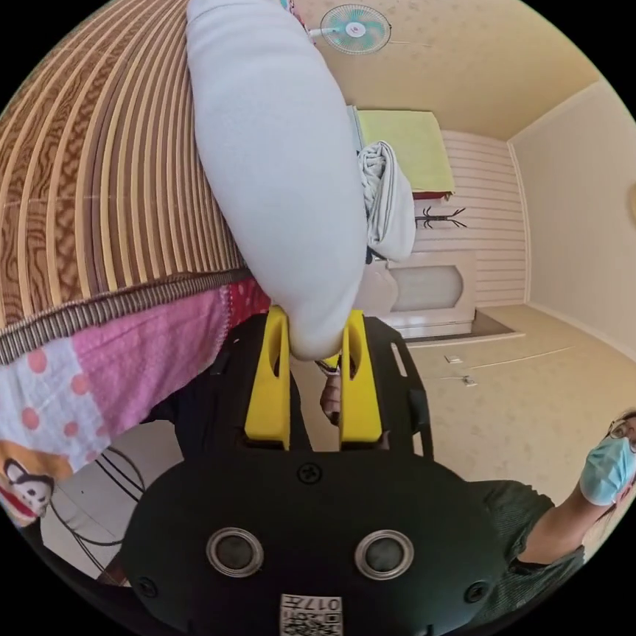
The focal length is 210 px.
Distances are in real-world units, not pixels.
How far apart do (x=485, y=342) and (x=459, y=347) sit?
0.264 metres

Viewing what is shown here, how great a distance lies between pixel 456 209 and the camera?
202.8 cm

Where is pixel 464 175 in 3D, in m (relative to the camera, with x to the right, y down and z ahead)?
(1.873, -1.798, 1.860)

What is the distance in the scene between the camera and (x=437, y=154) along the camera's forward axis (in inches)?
63.80

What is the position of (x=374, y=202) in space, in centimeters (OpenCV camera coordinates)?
(17.7, -36.1, 57.6)

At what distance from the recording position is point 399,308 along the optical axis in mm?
2610

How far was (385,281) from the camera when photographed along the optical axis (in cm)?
253.8

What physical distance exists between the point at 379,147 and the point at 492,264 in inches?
106.89

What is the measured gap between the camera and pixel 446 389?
1.093 meters

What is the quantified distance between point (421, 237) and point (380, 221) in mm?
2081

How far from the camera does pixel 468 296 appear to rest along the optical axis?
7.714 ft

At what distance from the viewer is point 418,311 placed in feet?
8.364

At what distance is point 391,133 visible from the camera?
5.276 ft

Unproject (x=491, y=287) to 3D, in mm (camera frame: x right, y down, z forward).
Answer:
(2375, -407, 2235)

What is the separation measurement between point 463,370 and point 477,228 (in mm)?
2008

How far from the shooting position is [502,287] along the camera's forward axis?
7.192 feet
